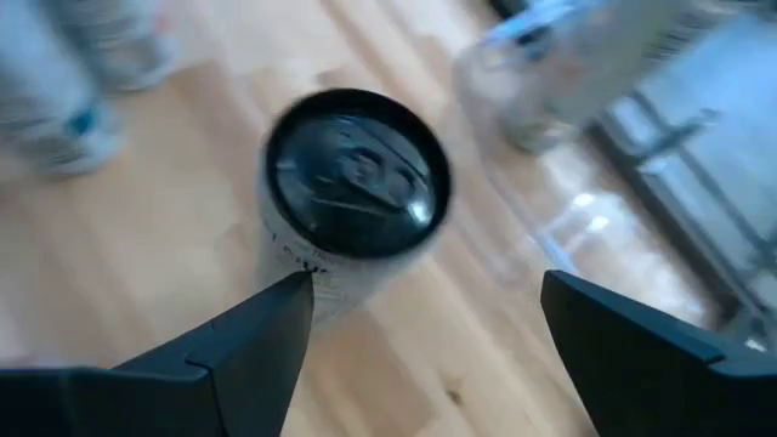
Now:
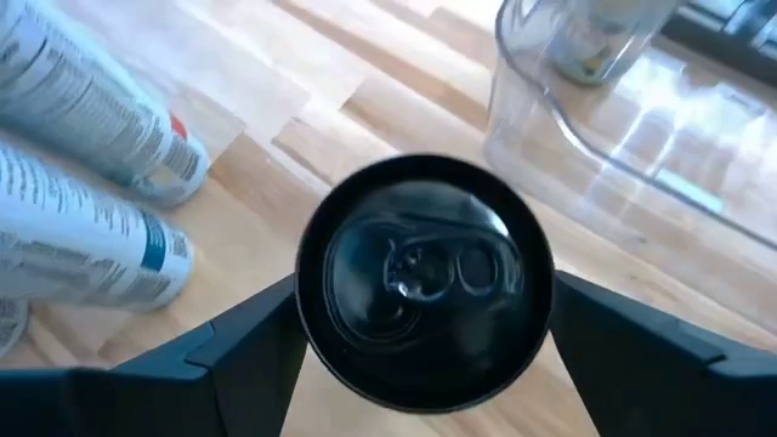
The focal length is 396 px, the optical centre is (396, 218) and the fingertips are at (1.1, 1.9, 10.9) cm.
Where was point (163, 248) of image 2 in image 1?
[93, 121]
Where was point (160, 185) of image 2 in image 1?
[116, 64]
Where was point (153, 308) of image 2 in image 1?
[57, 173]
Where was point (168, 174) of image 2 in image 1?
[128, 58]
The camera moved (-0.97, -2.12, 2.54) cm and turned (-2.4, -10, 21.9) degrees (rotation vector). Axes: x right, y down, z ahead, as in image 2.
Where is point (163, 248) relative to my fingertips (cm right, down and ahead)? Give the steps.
Match in image 1: (93, 121)
Lens distortion: small
With the camera's turn undone = (93, 121) rotated by (2.4, 10, -21.9) degrees = (173, 211)
Shift in y = 211 − 248 = -37 px
Pixels from centre = 211 − 218 = -7 px
Depth = (focal length × move down − pixels from centre × move ahead) / shift = (396 × (-2.12) − (-7) × 2.54) / (-37) = (-839.52 − (-17.78)) / (-37) = -821.74 / (-37) = 22.2 cm
Right of the camera = (x − centre x) × depth / focal length = (163 − 396) × 22.2 / 396 = -13.1 cm
Down from the camera = (y − centre y) × depth / focal length = (248 − 218) × 22.2 / 396 = 1.7 cm
From the fingertips = (right, down, depth) − fingertips = (-13.1, 1.7, 22.2) − (1.1, 1.9, 10.9) = (-14.2, -0.2, 11.3) cm
Between the fingers? no
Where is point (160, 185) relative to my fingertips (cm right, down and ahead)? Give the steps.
Match in image 1: (116, 64)
Lens distortion: small
With the camera's turn undone = (116, 64) rotated by (2.4, 10, -21.9) degrees = (171, 156)
Shift in y = 156 − 185 = -29 px
Pixels from centre = 156 − 218 = -62 px
Depth = (focal length × move down − pixels from centre × move ahead) / shift = (396 × (-2.12) − (-62) × 2.54) / (-29) = (-839.52 − (-157.48)) / (-29) = -682.04 / (-29) = 23.5 cm
Right of the camera = (x − centre x) × depth / focal length = (160 − 396) × 23.5 / 396 = -14.0 cm
Down from the camera = (y − centre y) × depth / focal length = (185 − 218) × 23.5 / 396 = -2.0 cm
From the fingertips = (right, down, depth) − fingertips = (-14.0, -2.0, 23.5) − (1.1, 1.9, 10.9) = (-15.1, -3.9, 12.6) cm
Between the fingers? no
